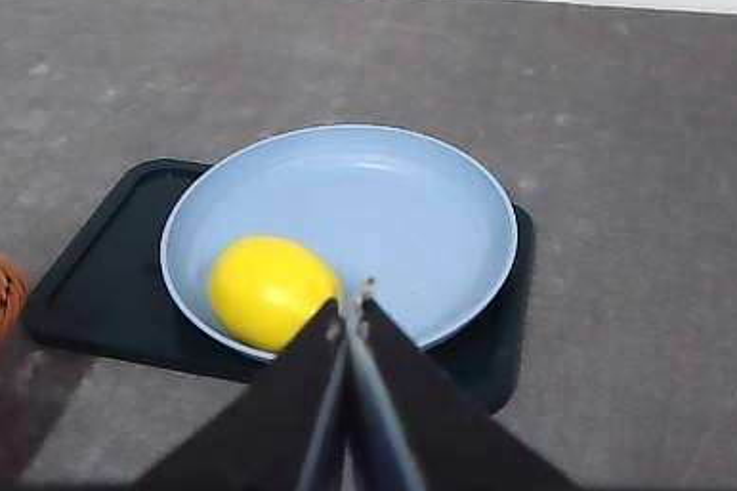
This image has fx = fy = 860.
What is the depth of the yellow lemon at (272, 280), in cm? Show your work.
Actual span ≈ 5.5 cm
Edges: (225, 326), (306, 248)
Span in pixels = sqrt((306 - 225)^2 + (326 - 248)^2) = 112 px
Distance = focal length * actual span / span in pixels = 860 * 5.5 / 112 = 42.2 cm
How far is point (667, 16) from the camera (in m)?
0.741
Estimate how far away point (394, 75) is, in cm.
67.7
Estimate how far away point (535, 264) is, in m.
0.496
